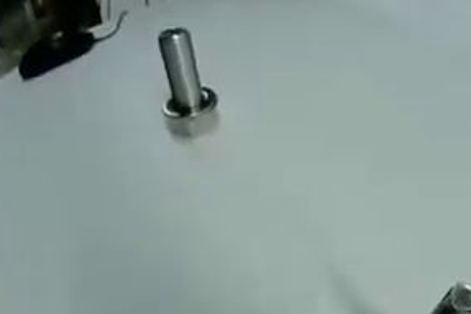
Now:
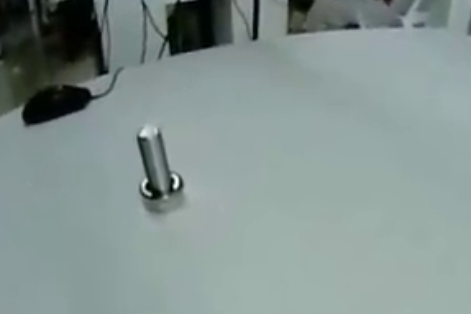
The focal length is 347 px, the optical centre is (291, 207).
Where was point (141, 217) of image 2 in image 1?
[166, 141]
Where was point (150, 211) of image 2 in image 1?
[176, 134]
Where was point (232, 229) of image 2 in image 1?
[281, 143]
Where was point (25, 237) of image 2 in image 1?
[26, 188]
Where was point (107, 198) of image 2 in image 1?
[122, 129]
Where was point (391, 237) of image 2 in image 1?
[467, 145]
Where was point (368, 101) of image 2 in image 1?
[404, 18]
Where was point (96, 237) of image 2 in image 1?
[110, 172]
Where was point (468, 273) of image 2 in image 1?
out of view
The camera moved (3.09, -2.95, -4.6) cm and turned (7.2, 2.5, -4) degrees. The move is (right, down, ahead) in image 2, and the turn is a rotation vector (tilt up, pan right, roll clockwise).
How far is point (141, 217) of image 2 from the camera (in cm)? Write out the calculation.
Match in image 1: (166, 141)
Lens distortion: too large to triangulate
Depth by eye ≈ 26.1 cm
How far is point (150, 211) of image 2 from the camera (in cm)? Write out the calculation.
Match in image 1: (176, 134)
Lens distortion: too large to triangulate
Depth by eye ≈ 26.7 cm
